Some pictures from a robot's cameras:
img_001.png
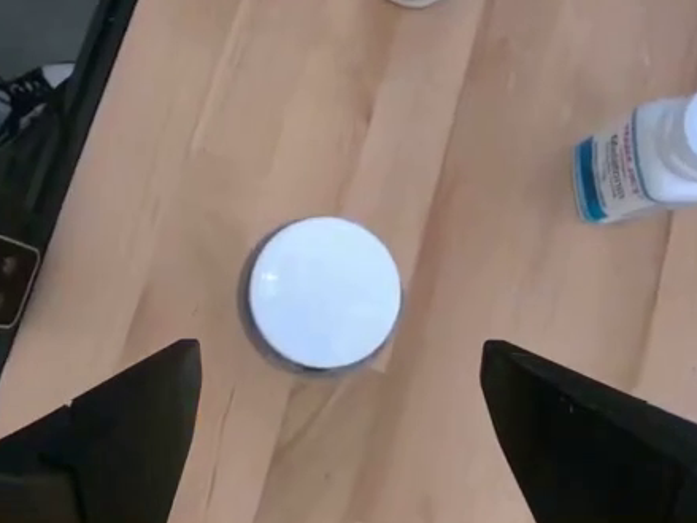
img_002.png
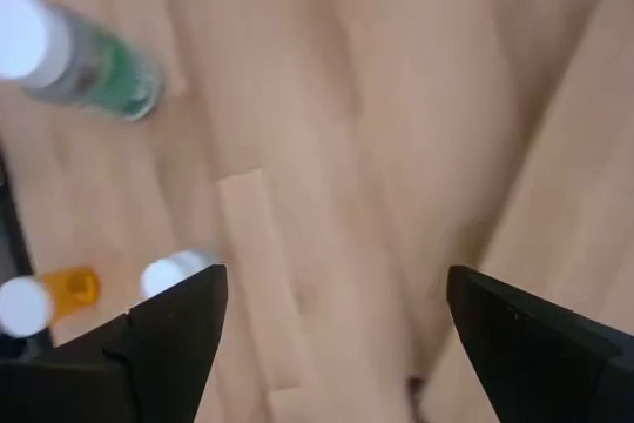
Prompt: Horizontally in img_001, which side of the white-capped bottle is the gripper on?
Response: left

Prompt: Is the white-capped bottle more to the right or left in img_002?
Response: left

